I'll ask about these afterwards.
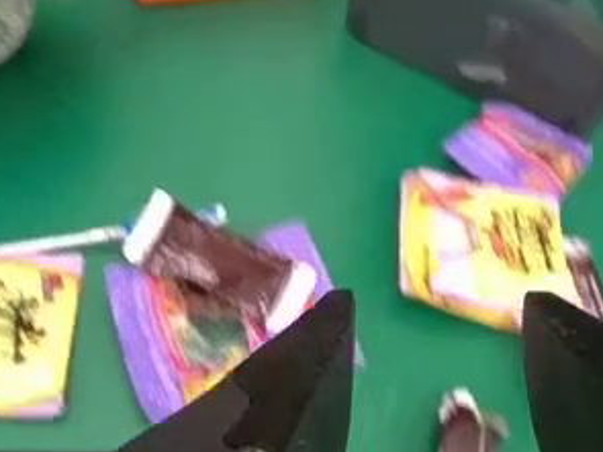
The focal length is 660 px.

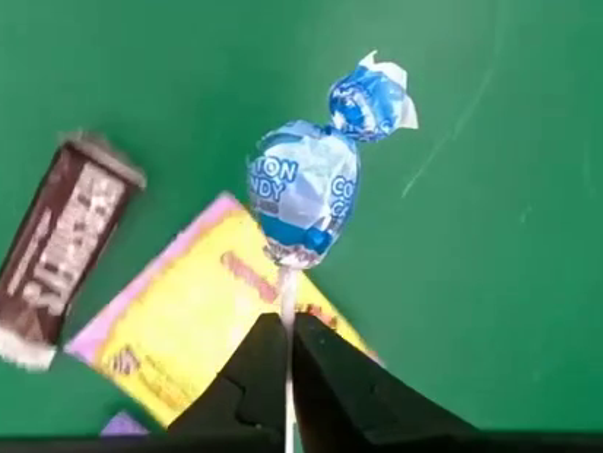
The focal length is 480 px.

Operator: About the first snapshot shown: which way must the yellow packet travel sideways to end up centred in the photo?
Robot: Left.
